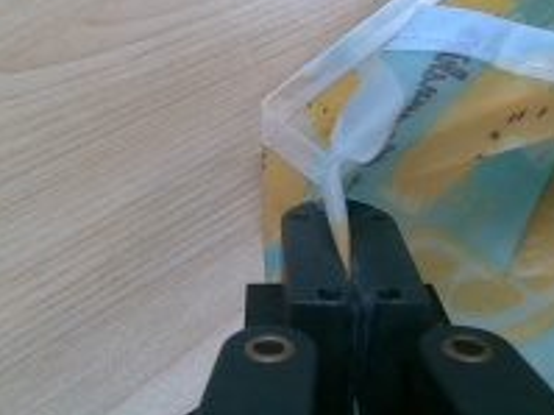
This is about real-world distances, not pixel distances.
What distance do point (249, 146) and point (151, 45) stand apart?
0.05 meters

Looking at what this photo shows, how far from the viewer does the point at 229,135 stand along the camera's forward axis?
0.16 meters

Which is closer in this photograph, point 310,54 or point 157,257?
point 157,257

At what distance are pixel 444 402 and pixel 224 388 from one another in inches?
0.94

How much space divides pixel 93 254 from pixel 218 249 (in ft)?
0.10

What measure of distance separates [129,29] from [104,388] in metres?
0.11

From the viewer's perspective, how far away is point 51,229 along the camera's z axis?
152mm

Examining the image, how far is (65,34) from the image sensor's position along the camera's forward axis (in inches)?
7.15

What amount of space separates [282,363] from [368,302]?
16 mm

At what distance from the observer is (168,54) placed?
176 mm

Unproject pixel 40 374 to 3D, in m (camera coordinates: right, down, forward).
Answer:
(-0.053, 0.038, 0.135)

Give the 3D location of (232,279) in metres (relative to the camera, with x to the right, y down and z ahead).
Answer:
(-0.011, 0.017, 0.143)

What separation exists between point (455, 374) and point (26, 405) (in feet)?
0.34

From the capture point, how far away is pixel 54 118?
0.17 meters

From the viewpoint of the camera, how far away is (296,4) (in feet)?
0.60

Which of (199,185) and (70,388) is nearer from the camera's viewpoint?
(70,388)

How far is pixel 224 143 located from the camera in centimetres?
16.1

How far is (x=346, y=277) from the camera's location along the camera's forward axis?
8.9 centimetres

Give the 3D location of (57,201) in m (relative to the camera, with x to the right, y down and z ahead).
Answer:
(-0.057, -0.001, 0.155)

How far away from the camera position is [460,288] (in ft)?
0.43
